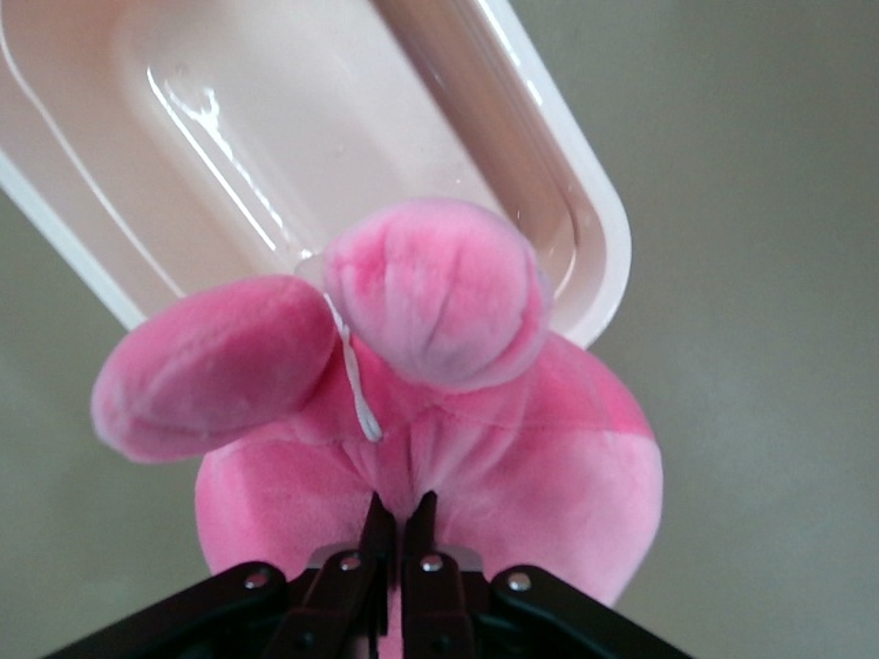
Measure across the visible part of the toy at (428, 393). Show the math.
Actual size ≈ 16.0 cm
Opposite edges: (104, 367), (640, 410)
Size in pixels = √((640 - 104)² + (410 - 367)²) = 538 px
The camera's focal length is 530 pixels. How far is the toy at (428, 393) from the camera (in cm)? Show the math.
Depth = focal length × actual size / size in pixels = 530 × 16.0 / 538 = 15.8 cm
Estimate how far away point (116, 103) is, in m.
0.349
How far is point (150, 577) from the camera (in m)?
0.493
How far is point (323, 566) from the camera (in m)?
0.118
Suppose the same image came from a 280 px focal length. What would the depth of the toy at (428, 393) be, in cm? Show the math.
Depth = focal length × actual size / size in pixels = 280 × 16.0 / 538 = 8.3 cm
